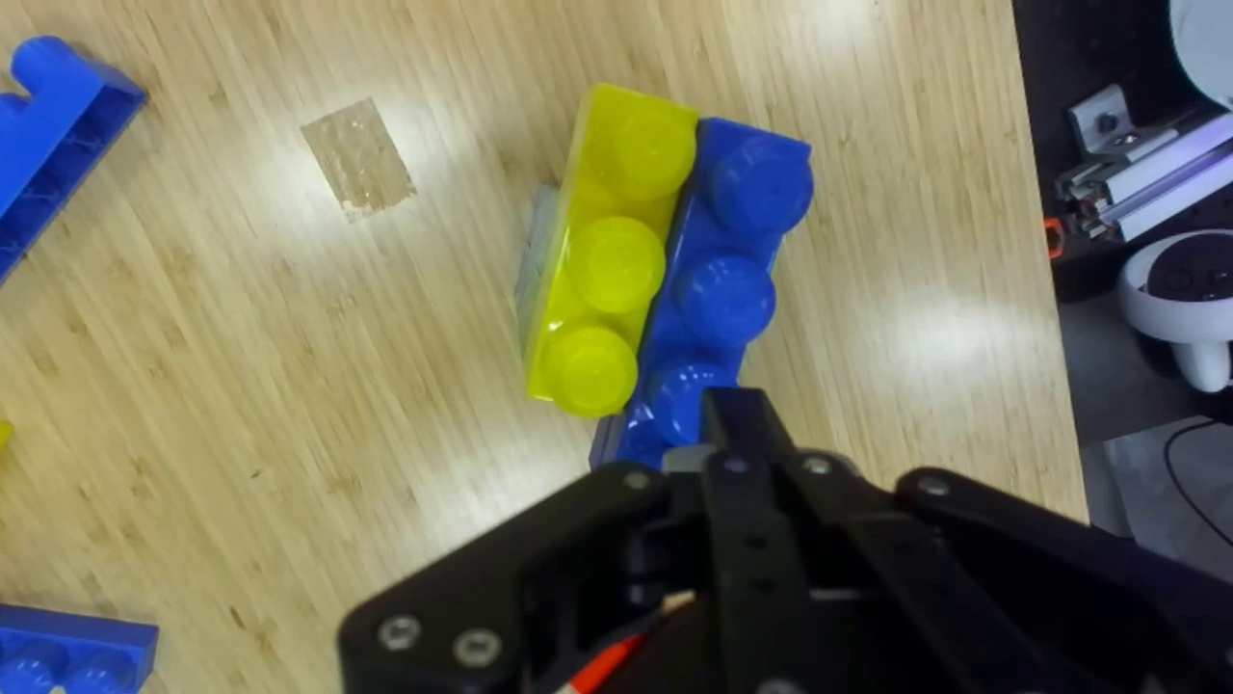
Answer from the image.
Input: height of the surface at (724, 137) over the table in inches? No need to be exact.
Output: It's 7 inches up.
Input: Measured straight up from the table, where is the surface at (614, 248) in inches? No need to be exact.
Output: It's 7 inches up.
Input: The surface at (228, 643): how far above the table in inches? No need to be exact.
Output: It's 0 inches up.
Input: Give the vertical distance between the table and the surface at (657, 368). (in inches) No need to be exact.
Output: Its height is 7 inches.
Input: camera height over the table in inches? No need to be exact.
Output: It's 15 inches up.
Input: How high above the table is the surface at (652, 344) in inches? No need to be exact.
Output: Its height is 7 inches.
